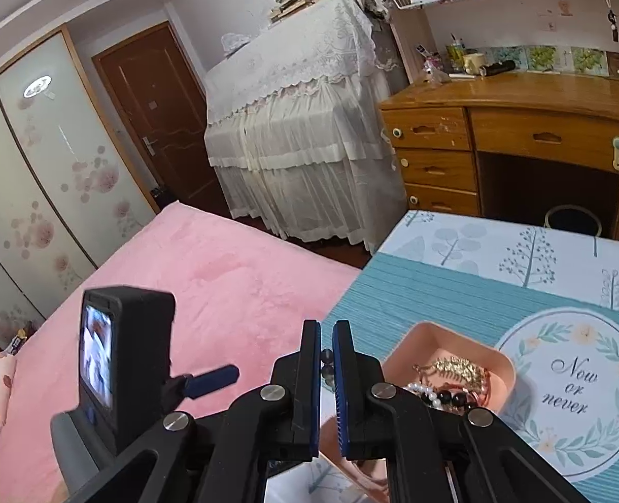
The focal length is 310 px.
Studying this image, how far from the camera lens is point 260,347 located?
0.621 metres

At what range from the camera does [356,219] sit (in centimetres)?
140.0

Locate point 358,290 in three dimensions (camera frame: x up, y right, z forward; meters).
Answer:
(-0.058, 0.073, 0.456)

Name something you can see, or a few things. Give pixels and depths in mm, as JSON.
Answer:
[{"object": "tray", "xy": [404, 354], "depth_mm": 308}]

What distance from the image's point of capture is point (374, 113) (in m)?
1.144

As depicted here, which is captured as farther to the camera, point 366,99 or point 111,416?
point 366,99

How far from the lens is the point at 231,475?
5.1 cm

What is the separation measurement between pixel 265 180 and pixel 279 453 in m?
1.733

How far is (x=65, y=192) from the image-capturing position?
1.904 metres

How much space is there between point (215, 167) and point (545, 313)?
91.45 inches

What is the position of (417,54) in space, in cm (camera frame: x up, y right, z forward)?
(82.4, 43.8, 105.2)

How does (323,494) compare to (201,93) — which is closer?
(323,494)

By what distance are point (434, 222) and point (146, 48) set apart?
131.76 inches

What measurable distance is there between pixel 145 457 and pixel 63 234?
2.757m

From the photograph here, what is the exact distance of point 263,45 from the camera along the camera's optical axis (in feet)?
4.593

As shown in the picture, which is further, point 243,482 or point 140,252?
point 140,252

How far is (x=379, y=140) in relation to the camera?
117.9cm

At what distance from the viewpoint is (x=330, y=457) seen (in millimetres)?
258
